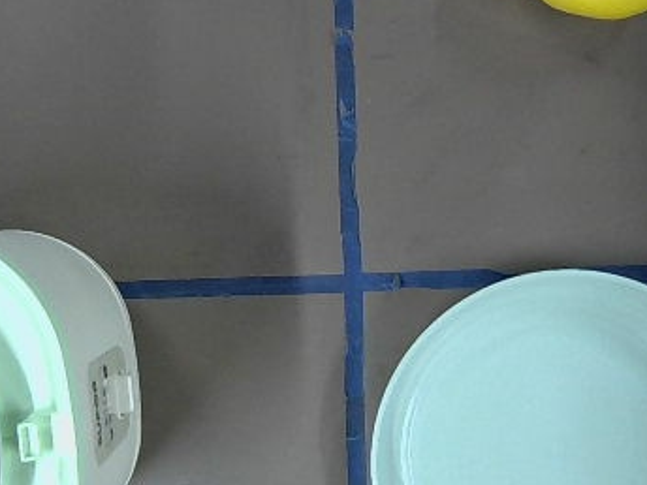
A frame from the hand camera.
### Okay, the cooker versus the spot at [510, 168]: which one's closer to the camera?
The cooker.

